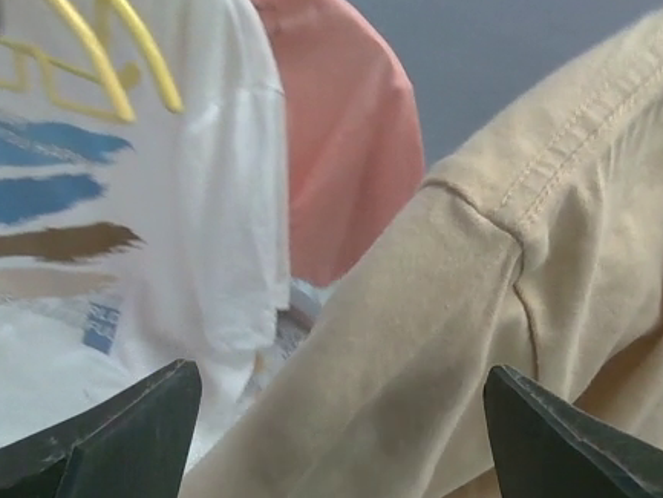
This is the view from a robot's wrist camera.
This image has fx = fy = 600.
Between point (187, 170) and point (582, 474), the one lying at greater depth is point (187, 170).
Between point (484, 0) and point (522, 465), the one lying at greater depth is point (484, 0).
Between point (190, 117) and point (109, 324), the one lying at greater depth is point (109, 324).
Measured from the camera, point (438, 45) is 87.4 centimetres away.
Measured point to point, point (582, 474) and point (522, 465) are 3.1 centimetres apart.
